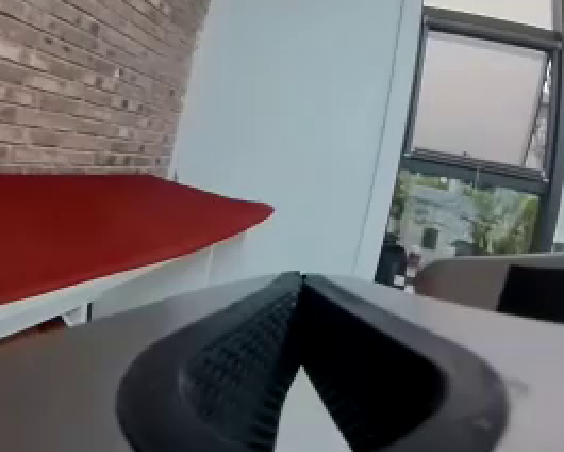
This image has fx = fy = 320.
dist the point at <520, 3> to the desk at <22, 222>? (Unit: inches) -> about 98.1 inches
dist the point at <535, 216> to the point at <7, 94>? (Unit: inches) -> about 94.9 inches
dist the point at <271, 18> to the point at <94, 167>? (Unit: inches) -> about 43.2 inches
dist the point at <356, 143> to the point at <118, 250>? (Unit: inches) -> about 44.8 inches
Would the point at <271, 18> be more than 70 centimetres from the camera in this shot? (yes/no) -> yes
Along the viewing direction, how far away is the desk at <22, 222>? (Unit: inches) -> about 21.4 inches
